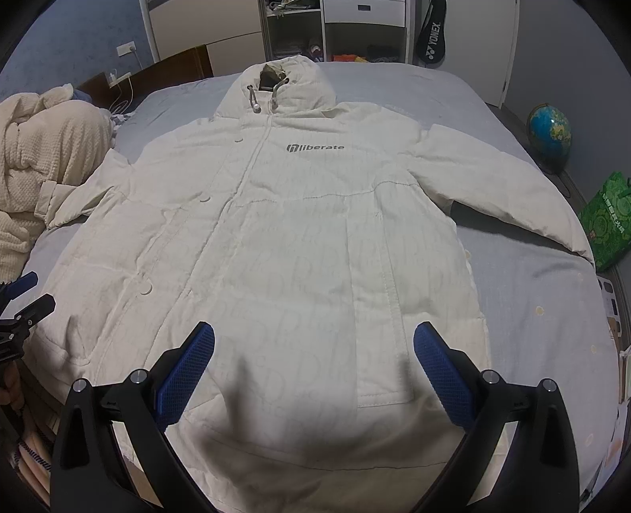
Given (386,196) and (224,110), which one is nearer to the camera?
(386,196)

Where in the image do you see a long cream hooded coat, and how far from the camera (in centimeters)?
[283, 245], 21.8 centimeters

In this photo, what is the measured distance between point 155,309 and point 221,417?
0.376 feet

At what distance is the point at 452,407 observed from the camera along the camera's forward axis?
66 mm

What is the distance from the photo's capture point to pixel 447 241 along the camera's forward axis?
199mm

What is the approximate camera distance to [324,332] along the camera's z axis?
159 millimetres

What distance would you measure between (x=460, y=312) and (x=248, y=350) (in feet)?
0.517

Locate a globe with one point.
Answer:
(549, 130)

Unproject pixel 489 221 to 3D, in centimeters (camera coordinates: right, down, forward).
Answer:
(22.5, -4.5, 25.7)

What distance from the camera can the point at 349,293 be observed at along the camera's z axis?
0.581 feet

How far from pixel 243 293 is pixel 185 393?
4.46 inches

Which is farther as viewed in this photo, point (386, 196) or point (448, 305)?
point (386, 196)

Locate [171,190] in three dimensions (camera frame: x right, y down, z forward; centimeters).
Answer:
(-21.7, -10.1, 31.5)

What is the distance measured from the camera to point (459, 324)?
15.6 cm

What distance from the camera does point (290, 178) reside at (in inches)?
11.58

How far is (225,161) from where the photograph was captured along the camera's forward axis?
0.342 meters

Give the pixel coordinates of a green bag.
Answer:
(606, 225)

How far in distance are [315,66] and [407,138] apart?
311 millimetres

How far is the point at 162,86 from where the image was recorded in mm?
920

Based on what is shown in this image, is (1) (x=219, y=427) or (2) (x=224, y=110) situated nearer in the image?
(1) (x=219, y=427)
